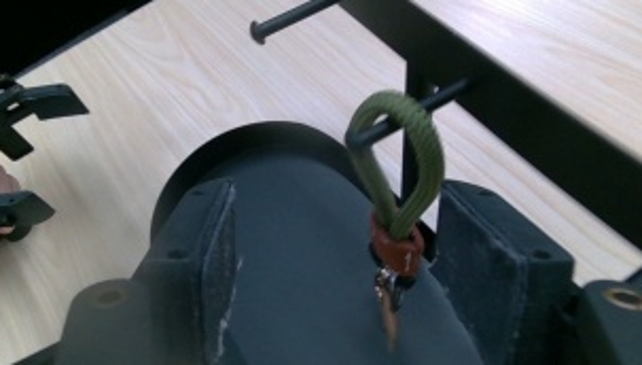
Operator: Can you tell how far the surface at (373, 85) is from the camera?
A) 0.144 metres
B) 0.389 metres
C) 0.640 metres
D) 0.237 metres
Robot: B)
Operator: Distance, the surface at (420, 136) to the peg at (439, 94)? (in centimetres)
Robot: 1.6 centimetres.
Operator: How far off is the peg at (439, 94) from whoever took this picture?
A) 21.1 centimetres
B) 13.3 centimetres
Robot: B)
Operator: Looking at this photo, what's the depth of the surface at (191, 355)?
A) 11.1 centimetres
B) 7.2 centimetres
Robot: B)
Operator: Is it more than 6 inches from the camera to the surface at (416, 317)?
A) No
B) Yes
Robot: B)
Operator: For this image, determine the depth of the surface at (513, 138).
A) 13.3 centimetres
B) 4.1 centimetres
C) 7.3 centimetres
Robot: A)
